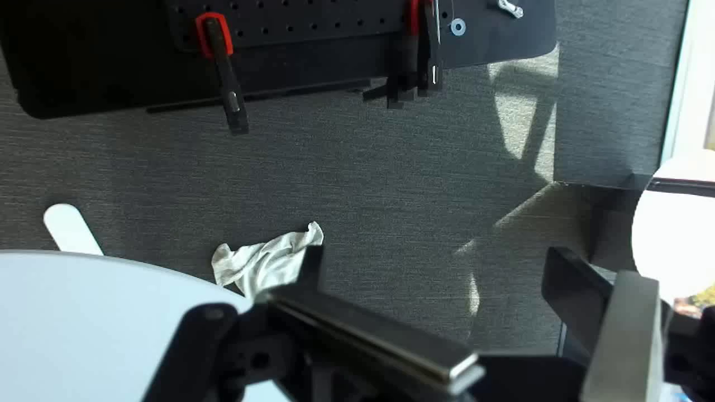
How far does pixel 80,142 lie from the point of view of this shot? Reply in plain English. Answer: The camera is 105.6 cm from pixel 80,142.
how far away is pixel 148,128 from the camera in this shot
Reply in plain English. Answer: I'd say 109.2 cm.
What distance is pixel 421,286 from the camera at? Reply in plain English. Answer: The camera is 136.8 cm from pixel 421,286.
